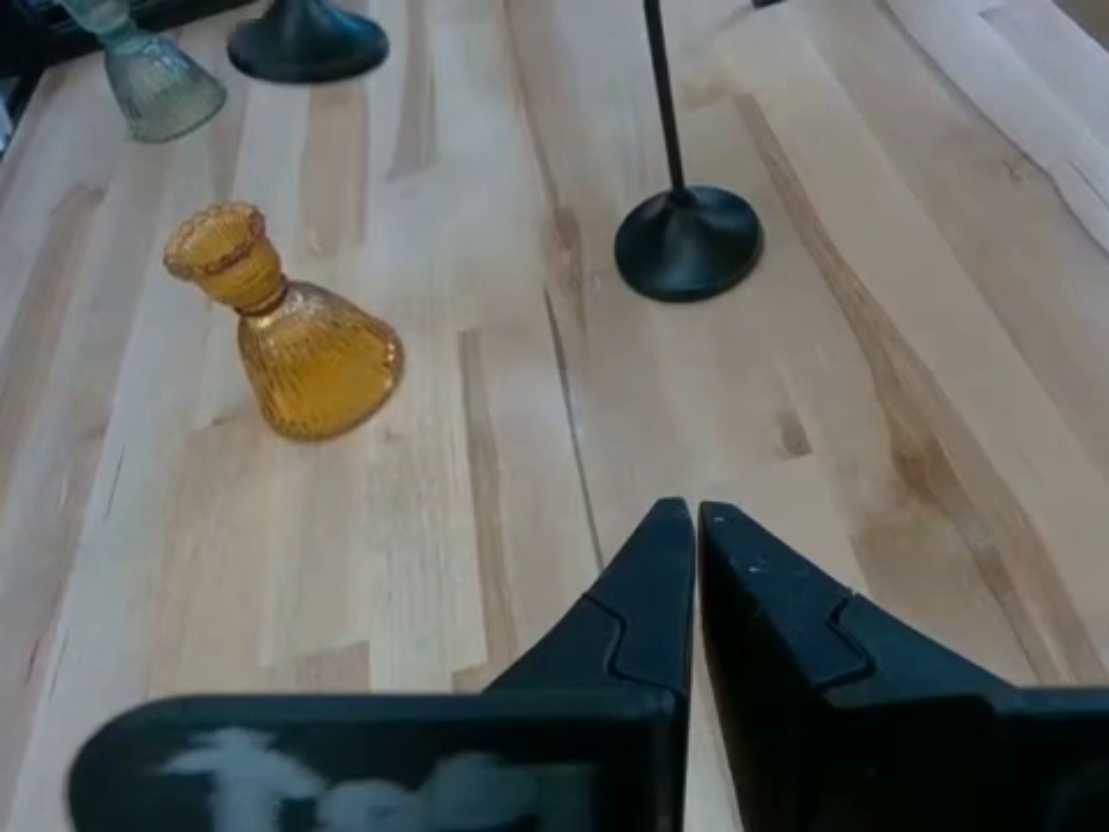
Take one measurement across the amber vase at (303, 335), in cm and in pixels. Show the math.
Physical size ≈ 10.0 cm
Edge pixels: (218, 206), (359, 420)
Size in pixels = √((359 - 218)² + (420 - 206)²) = 256 px
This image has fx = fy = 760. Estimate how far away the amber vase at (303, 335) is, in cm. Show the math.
Depth = focal length × physical size / size in pixels = 760 × 10.0 / 256 = 29.7 cm
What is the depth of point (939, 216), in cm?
33.3
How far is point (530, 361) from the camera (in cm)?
33.1
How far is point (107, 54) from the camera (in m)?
0.478
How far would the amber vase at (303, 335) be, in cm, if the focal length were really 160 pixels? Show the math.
Depth = focal length × physical size / size in pixels = 160 × 10.0 / 256 = 6.2 cm
